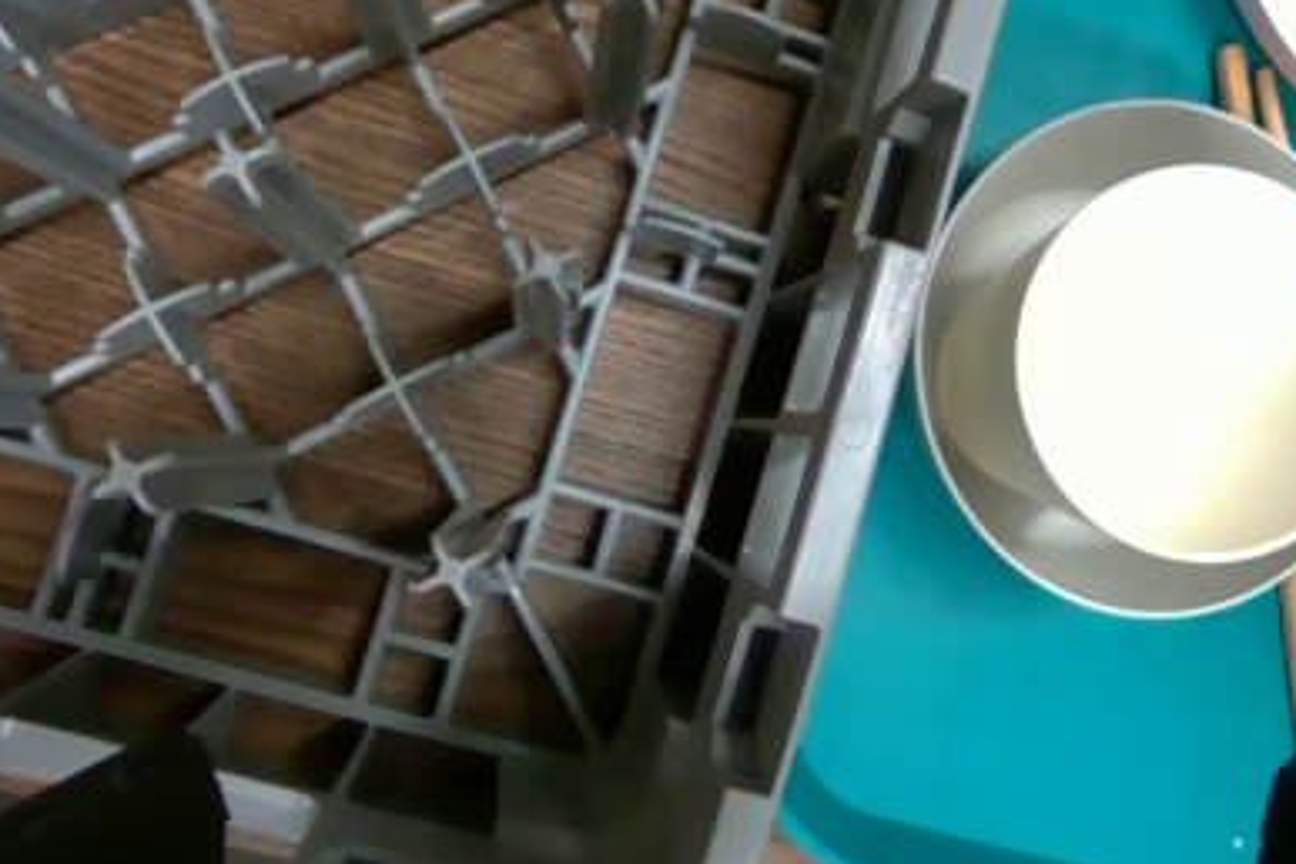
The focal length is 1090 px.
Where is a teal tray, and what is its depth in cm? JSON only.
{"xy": [1046, 741], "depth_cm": 29.2}
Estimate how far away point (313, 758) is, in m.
0.231
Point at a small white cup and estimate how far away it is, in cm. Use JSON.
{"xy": [1163, 360], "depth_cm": 20.9}
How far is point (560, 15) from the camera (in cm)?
26.7
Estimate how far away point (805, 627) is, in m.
0.182
